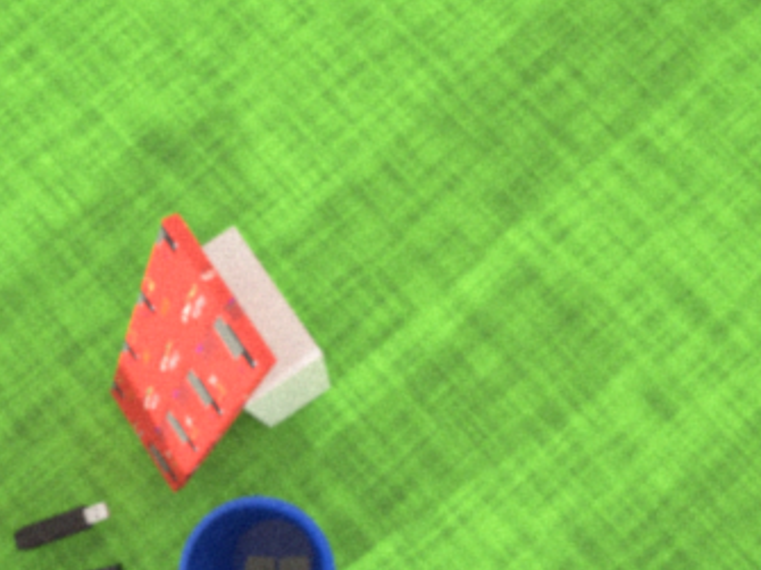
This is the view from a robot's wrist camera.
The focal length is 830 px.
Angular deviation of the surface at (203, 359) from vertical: 26 deg
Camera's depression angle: 76 deg
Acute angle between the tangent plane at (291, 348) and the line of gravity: 90 deg
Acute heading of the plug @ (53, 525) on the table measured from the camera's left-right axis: 20 deg
